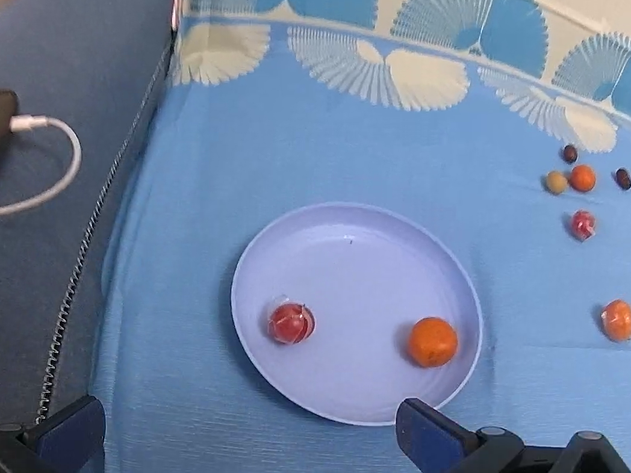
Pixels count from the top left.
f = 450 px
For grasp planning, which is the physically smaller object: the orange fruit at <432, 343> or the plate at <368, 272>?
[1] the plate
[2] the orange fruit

2

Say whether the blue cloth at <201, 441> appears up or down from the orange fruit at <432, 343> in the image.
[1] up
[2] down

2

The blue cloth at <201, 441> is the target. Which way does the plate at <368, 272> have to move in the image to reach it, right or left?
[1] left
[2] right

1

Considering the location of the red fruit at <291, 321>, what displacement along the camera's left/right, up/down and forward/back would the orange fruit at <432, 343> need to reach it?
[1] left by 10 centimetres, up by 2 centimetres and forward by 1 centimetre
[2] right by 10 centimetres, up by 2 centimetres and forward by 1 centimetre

1

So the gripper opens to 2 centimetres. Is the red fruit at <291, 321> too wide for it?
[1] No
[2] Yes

2

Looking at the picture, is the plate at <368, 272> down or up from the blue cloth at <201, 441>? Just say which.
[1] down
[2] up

2

